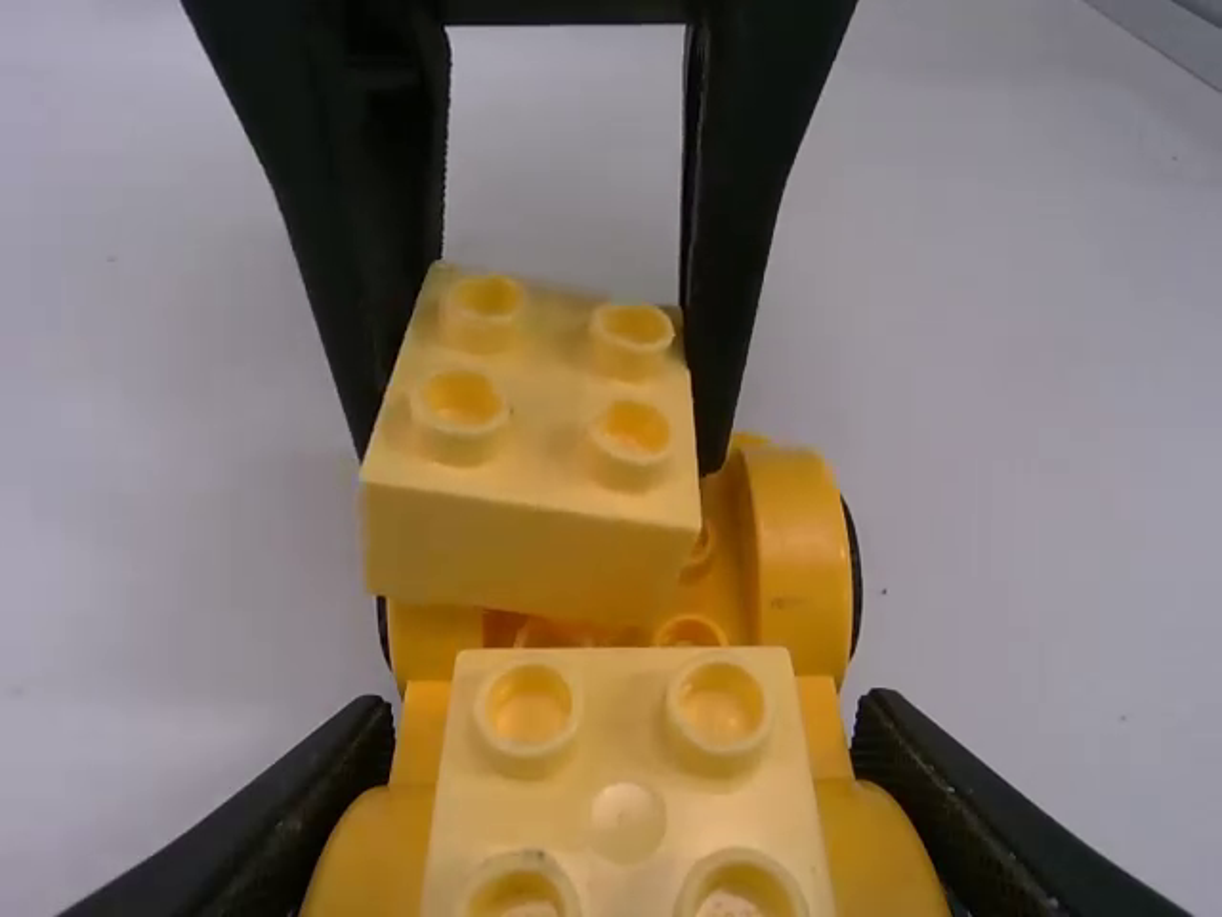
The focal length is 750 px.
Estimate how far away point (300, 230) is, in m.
0.083
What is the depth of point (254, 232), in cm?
18.8
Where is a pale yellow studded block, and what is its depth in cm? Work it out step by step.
Pixel: (531, 482)
Opposite edges: (377, 423), (697, 487)
Size in pixels = sqrt((697 - 377)^2 + (487 - 423)^2) = 326 px
Actual size: about 3.3 cm
Distance from the camera = focal length * actual size / size in pixels = 750 * 3.3 / 326 = 7.6 cm
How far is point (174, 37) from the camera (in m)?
0.267
